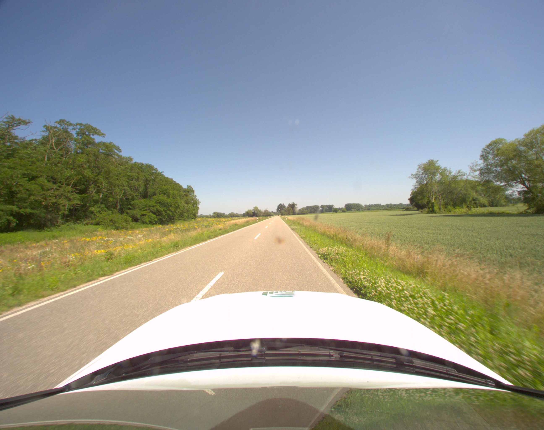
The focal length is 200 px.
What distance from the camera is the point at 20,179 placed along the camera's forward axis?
26.4 meters

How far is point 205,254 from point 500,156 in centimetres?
5572

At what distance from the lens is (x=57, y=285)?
4676 mm

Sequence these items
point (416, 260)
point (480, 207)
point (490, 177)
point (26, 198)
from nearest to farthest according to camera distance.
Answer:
1. point (416, 260)
2. point (26, 198)
3. point (490, 177)
4. point (480, 207)

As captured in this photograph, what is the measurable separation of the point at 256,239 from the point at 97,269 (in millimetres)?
8057

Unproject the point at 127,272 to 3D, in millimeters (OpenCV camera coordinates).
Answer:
(-4245, 1659, 5812)

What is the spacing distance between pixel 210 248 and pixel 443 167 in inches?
3014

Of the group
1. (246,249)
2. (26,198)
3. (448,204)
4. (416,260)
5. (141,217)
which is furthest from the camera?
(448,204)

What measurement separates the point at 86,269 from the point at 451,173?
305 ft

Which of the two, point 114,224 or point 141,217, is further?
point 141,217

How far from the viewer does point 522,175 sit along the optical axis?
35991mm

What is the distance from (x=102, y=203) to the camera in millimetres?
40887

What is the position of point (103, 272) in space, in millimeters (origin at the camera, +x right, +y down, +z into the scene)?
(-4824, 1610, 5690)

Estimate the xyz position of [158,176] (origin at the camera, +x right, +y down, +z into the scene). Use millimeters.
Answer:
(-37963, -11857, 65754)

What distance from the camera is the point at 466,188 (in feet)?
198

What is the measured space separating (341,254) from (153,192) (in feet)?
241

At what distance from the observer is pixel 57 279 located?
184 inches

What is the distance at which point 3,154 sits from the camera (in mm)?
28650

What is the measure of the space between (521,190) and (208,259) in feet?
190

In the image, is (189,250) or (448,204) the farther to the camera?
(448,204)

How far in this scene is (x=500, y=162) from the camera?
1495 inches

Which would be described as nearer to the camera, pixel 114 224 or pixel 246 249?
pixel 246 249

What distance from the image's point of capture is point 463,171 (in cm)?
6716
